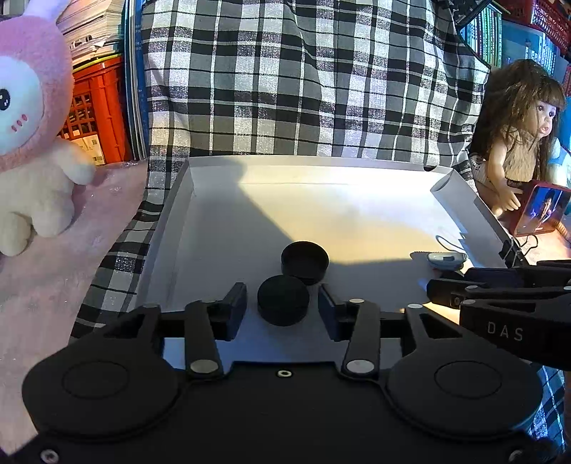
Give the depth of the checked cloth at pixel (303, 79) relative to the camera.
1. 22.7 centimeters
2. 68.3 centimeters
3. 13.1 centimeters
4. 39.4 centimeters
1
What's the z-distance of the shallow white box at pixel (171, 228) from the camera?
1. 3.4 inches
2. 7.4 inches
2
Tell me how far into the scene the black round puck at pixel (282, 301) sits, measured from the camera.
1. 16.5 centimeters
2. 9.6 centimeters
1
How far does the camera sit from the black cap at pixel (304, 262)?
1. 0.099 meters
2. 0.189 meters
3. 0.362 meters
2
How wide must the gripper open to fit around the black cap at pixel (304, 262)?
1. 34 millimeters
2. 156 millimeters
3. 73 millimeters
1
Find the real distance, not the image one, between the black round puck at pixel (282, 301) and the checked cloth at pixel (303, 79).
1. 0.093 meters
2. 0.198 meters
2
